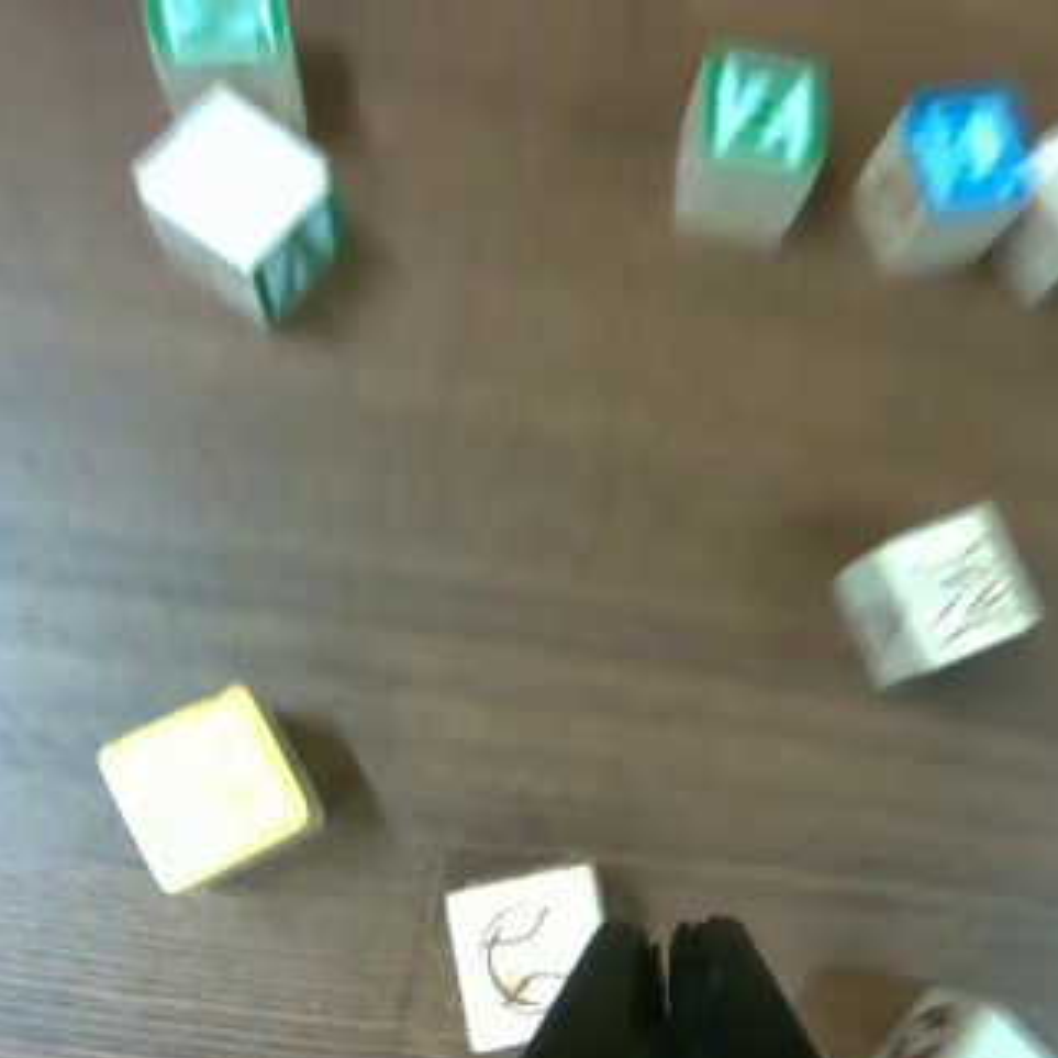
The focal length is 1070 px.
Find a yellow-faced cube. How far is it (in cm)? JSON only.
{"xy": [209, 789], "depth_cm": 20.3}
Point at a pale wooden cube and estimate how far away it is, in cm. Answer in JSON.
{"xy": [525, 921], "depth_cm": 20.9}
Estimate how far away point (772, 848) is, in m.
0.25
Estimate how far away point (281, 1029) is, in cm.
22.2
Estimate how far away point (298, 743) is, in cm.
23.6
